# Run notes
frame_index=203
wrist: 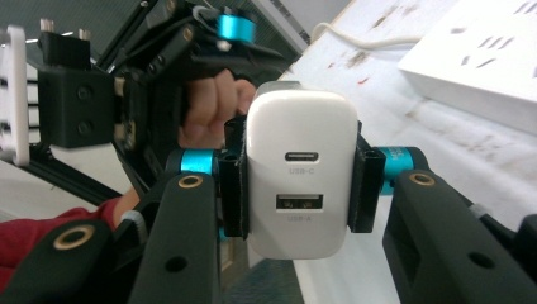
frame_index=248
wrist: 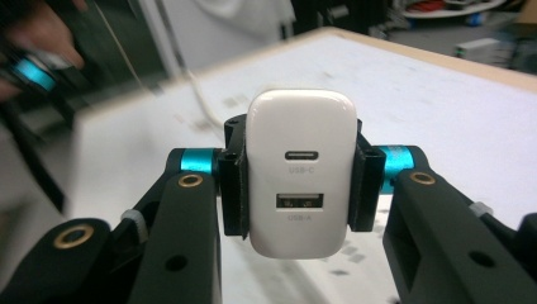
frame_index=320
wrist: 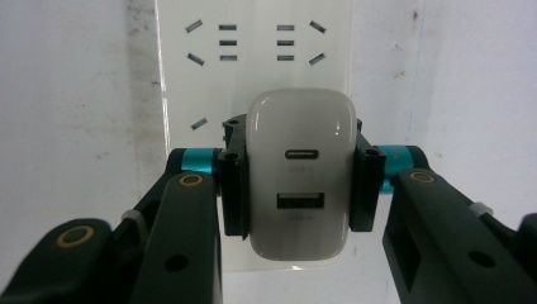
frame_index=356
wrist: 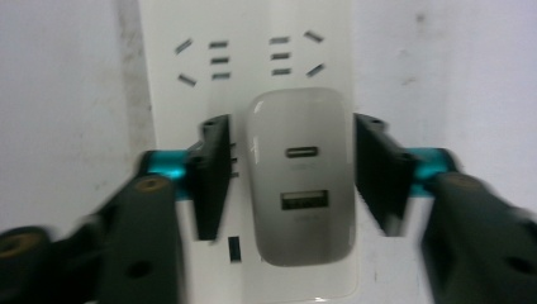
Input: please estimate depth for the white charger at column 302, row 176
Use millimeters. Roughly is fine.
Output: 94 millimeters
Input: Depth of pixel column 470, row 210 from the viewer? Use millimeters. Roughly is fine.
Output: 61 millimeters
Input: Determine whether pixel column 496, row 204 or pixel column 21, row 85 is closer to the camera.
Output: Pixel column 496, row 204
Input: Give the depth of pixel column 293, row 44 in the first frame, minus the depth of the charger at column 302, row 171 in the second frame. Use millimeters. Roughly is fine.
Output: 2189 millimeters
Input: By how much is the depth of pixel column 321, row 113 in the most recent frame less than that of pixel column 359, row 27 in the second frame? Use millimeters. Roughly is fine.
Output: 2015 millimeters
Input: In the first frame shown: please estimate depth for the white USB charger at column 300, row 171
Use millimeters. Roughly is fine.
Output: 87 millimeters
